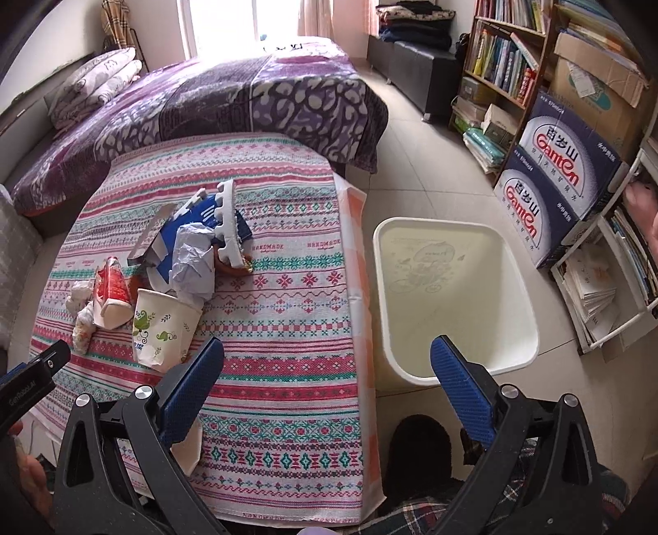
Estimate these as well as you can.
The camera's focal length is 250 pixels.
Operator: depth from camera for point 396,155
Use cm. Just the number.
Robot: 89.3
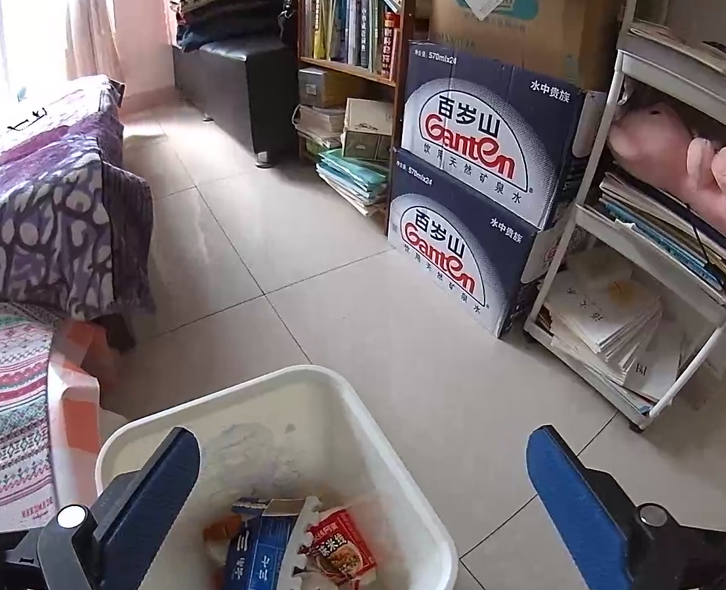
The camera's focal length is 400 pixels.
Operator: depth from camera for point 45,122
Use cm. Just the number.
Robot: 69.9
